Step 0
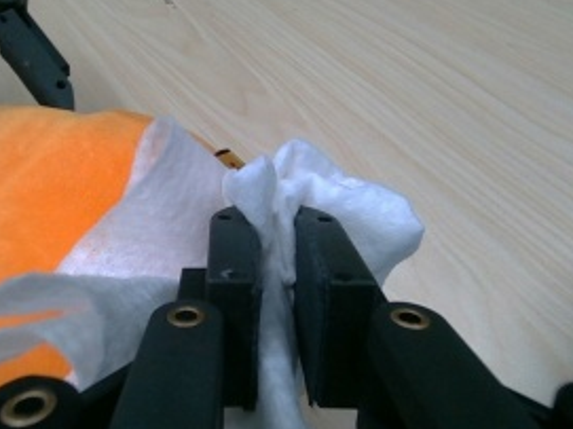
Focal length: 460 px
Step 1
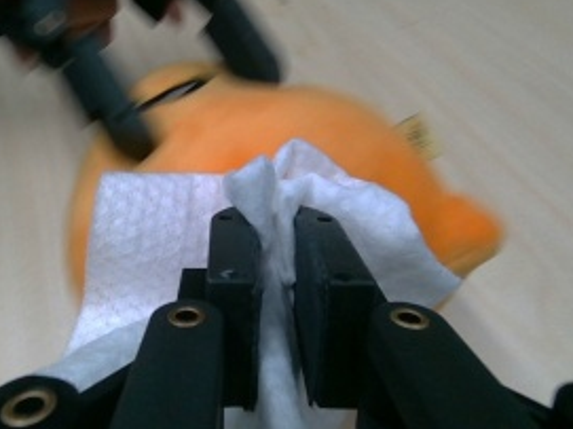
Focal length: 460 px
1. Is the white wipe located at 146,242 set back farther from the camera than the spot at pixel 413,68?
No
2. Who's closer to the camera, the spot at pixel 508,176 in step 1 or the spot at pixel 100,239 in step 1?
Should be the spot at pixel 100,239 in step 1.
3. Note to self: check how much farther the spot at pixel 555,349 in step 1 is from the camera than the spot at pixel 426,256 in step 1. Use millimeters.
82 mm farther.
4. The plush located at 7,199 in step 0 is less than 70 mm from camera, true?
No
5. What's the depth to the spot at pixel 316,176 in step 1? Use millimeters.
Close to 119 mm.
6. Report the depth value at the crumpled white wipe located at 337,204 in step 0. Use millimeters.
Depth: 114 mm.
